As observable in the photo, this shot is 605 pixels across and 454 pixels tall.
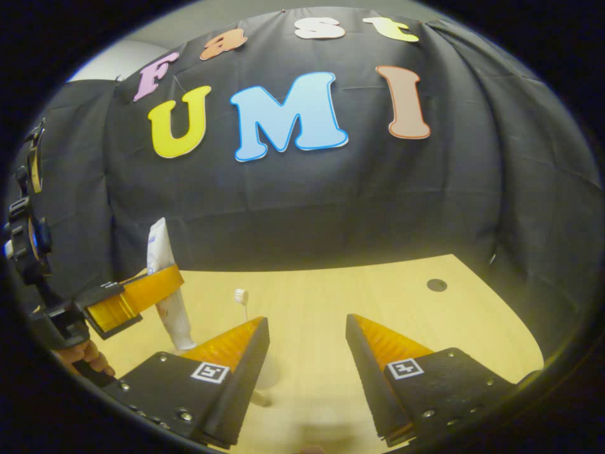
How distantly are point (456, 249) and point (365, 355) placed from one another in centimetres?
69.7

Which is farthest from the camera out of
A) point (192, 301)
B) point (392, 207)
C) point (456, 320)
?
point (392, 207)

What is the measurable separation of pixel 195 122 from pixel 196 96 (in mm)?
128

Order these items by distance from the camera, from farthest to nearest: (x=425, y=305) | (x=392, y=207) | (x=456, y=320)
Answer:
(x=392, y=207) → (x=425, y=305) → (x=456, y=320)

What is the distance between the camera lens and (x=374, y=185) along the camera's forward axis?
55.1 centimetres

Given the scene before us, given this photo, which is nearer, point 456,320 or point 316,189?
point 456,320

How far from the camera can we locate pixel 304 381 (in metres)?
0.223

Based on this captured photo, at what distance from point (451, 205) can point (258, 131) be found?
2.179 feet

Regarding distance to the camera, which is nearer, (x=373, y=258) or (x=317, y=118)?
(x=317, y=118)

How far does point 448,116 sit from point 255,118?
61.6 centimetres

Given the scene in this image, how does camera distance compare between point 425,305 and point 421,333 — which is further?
point 425,305

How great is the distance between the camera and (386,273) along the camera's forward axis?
0.497 meters

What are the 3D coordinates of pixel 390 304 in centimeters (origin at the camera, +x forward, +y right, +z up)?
(37.5, 18.7, -18.8)

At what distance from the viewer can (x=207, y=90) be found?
517 millimetres

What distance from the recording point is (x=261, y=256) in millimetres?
688

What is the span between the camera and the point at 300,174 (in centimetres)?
57.4

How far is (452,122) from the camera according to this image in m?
0.426

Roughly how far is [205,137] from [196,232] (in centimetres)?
40.0

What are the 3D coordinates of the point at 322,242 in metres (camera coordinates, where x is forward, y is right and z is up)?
(0.636, 0.065, -0.055)

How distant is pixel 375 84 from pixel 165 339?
0.929 metres

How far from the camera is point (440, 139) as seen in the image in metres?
0.459

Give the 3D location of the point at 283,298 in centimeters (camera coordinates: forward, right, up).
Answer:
(45.7, -4.7, -19.4)

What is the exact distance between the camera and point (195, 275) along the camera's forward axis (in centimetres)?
60.1
